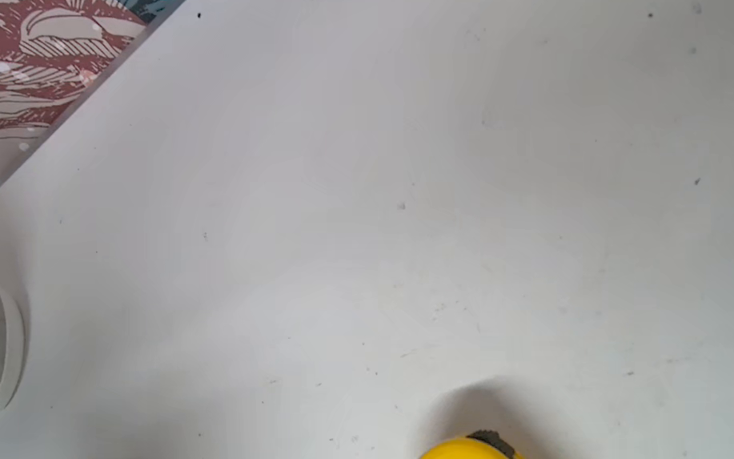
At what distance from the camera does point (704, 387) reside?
0.601ft

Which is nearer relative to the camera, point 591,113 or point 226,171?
point 591,113

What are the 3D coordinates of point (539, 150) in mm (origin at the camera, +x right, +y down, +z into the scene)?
(75, -31, 238)

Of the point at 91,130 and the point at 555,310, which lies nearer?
the point at 555,310

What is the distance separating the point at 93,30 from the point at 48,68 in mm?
61

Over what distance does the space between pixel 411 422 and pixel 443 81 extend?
154 millimetres

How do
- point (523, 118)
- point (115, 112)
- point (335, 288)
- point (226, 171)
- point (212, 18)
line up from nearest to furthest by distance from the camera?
point (523, 118) → point (335, 288) → point (226, 171) → point (212, 18) → point (115, 112)

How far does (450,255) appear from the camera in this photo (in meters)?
0.251

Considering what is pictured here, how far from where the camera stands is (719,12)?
0.209 m

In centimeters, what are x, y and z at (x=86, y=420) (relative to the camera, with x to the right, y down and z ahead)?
(-20.8, 13.4, 39.2)

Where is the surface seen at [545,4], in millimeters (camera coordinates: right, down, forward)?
(80, -92, 251)

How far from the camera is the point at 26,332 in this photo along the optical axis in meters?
0.468

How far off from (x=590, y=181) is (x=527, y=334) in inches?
2.51

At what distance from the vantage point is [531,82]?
0.809 feet

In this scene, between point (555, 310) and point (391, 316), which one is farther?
point (391, 316)

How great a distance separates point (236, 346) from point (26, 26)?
0.332 meters

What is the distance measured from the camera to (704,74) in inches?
8.16

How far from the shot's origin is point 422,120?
0.276 m

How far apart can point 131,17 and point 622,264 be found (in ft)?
1.423

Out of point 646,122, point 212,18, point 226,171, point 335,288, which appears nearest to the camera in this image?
point 646,122

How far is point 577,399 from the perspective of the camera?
8.10 inches

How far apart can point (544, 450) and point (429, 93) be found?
0.166 meters

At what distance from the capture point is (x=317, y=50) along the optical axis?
1.074 ft
